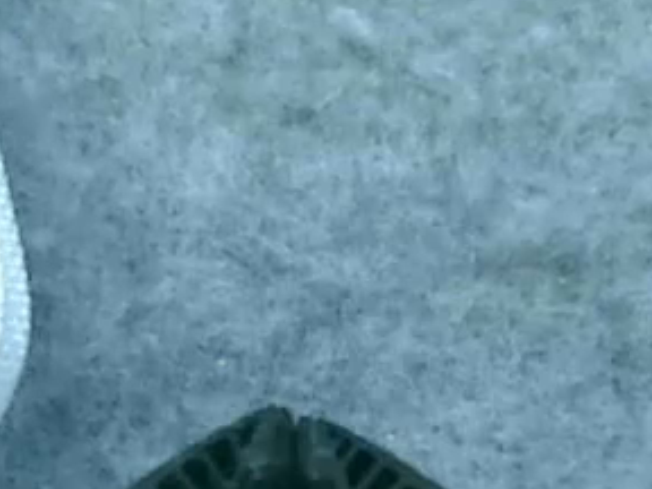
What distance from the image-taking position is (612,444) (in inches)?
5.25

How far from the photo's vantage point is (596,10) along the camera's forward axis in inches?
5.60

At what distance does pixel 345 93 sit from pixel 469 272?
3.1cm

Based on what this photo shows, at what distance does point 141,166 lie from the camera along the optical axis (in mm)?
146

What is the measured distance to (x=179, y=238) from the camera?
0.144 m

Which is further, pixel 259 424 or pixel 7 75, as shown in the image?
pixel 7 75

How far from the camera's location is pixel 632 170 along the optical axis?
13.8cm

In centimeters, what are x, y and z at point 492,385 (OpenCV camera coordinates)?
(2.2, 1.9, 13.6)

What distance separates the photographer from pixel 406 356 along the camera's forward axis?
13.8 cm

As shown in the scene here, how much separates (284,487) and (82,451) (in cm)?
3.8

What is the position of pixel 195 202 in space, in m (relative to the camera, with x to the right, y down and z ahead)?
(-0.018, -0.006, 0.144)

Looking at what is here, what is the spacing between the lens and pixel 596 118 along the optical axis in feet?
0.459

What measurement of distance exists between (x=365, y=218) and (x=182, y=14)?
0.040 m

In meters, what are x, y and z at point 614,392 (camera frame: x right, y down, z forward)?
(0.038, 0.020, 0.134)

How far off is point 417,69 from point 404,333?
0.037 meters

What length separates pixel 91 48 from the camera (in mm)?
150

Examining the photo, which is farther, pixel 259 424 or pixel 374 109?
pixel 374 109

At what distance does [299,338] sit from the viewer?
0.459 ft

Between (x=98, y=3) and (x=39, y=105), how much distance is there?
0.017m
